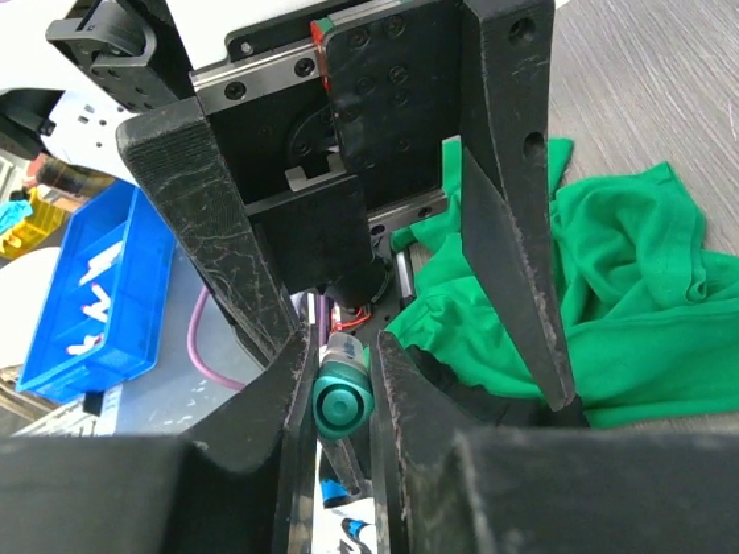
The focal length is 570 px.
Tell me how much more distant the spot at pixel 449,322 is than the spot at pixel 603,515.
by 43.1cm
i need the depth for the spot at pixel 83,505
Around 3.1cm.
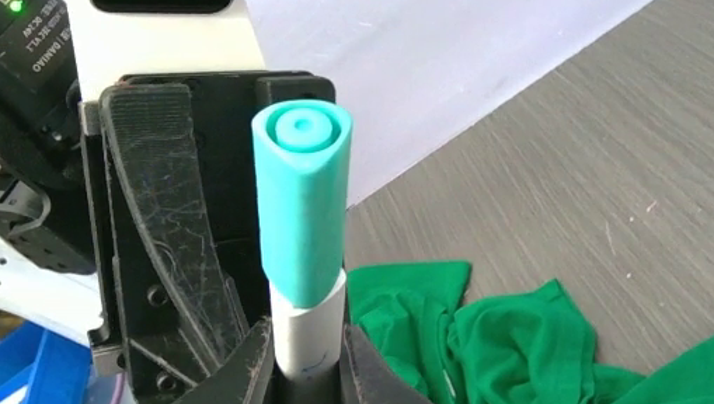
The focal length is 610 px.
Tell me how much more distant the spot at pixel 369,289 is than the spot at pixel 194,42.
by 42.4cm
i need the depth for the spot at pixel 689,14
Around 62.9cm.
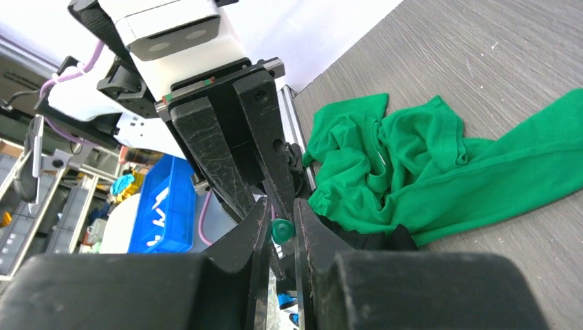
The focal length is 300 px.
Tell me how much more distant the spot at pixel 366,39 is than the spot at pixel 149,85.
by 44.8cm
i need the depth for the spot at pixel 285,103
Around 71.1cm.
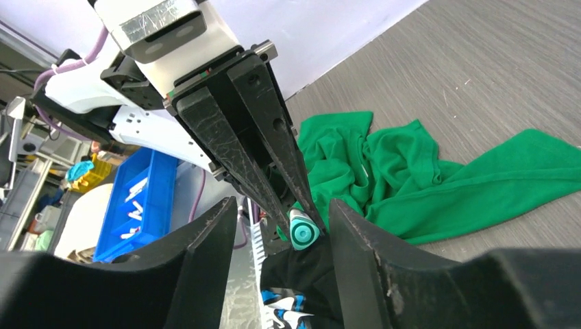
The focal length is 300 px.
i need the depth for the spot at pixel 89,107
Around 42.6cm.
